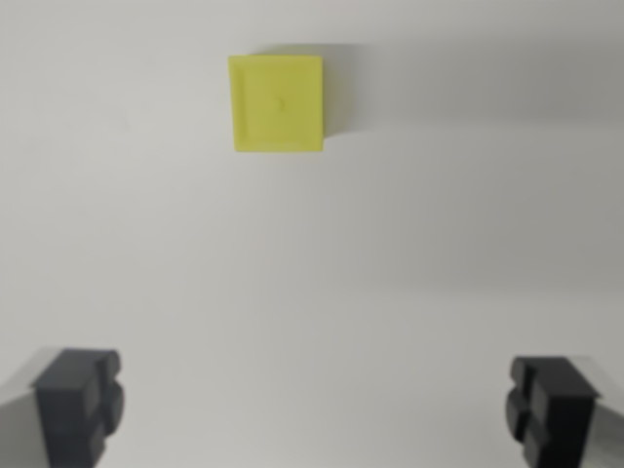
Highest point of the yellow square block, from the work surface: 53 mm
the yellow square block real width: 53 mm
